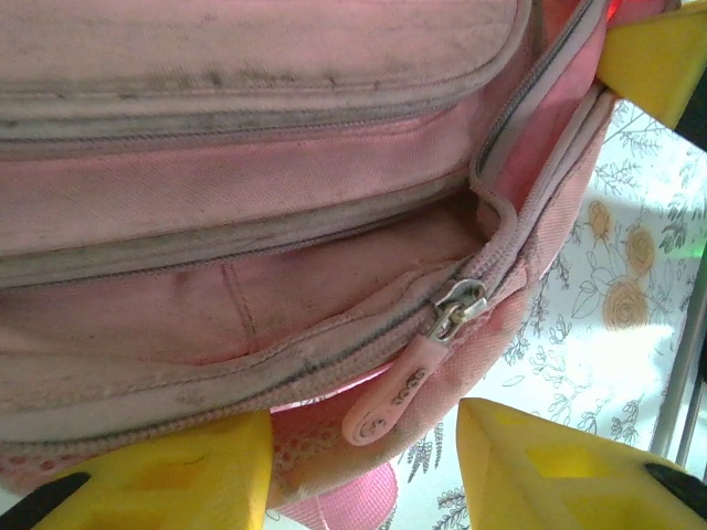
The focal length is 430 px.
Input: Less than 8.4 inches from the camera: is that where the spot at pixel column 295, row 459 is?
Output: yep
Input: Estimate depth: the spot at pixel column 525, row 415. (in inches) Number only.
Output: 3.2
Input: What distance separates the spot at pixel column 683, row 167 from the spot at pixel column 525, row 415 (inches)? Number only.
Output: 11.3
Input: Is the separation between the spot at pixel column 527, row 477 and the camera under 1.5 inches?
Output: nope
